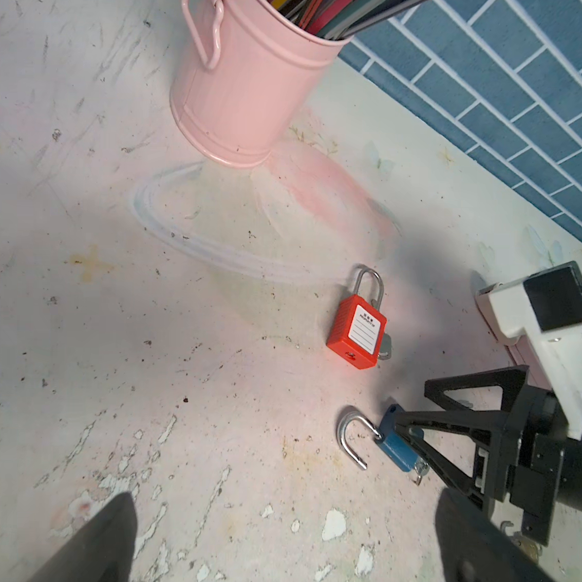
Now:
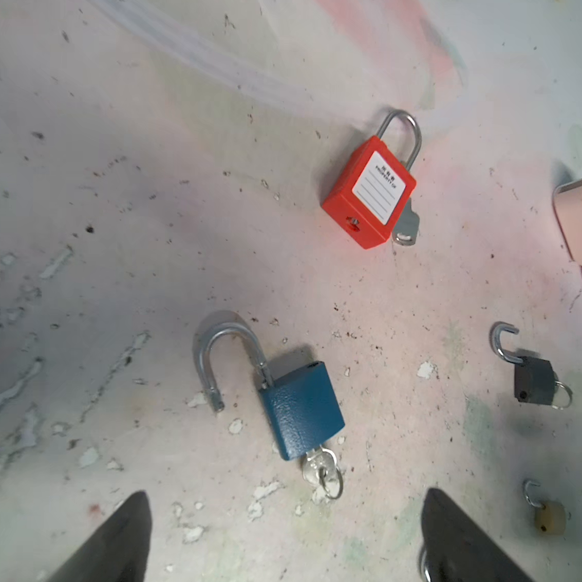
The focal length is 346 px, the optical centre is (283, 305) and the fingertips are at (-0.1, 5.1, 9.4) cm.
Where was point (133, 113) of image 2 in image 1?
[202, 311]
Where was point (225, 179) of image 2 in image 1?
[264, 342]
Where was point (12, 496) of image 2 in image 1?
out of view
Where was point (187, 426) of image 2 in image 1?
[263, 533]
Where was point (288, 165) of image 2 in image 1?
[301, 321]
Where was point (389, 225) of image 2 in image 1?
[374, 353]
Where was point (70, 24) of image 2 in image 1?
[159, 263]
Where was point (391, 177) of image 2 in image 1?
[370, 320]
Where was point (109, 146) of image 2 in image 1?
[190, 338]
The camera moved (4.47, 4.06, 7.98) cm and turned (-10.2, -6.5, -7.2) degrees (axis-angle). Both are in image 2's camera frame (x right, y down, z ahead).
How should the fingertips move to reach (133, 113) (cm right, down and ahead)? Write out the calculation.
Match in image 1: (202, 311)
Lens distortion: small, but non-square pixels can throw off triangulation
Estimated depth ~ 16.4 cm
Right of the camera ~ -7.1 cm
Down from the camera ~ -8.6 cm
Offset = (right, down, depth) - fingertips = (-7.1, -8.6, 16.4) - (-0.1, 5.1, 9.4) = (-7.0, -13.7, 7.0) cm
Would the fingertips close on that exact spot? no
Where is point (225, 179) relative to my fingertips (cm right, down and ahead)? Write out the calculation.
Match in image 1: (264, 342)
Lens distortion: small, but non-square pixels can throw off triangulation
Estimated depth ~ 18.0 cm
Right of the camera ~ -3.0 cm
Down from the camera ~ -6.2 cm
Offset = (right, down, depth) - fingertips = (-3.0, -6.2, 18.0) - (-0.1, 5.1, 9.4) = (-2.9, -11.3, 8.6) cm
Would the fingertips close on that exact spot? no
